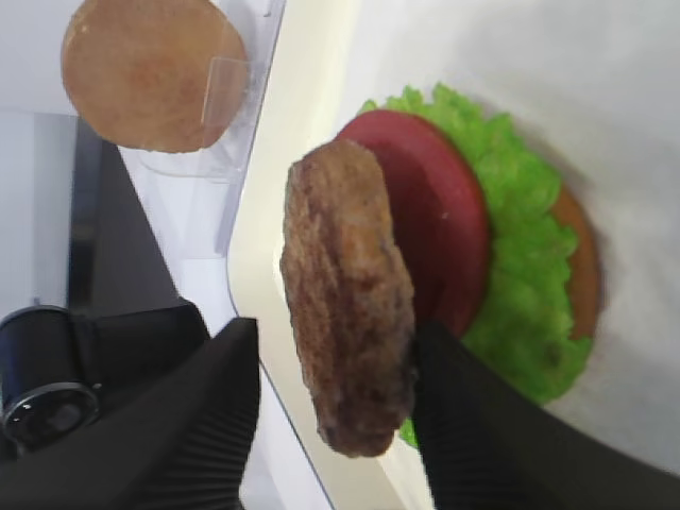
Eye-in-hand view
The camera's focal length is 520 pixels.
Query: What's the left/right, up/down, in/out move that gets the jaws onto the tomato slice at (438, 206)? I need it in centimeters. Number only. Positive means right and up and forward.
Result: (2.8, 2.2, 3.6)
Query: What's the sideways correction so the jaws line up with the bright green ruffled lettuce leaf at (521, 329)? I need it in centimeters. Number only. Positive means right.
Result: 4.7
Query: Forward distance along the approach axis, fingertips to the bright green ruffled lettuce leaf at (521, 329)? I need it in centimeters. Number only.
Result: 1.4
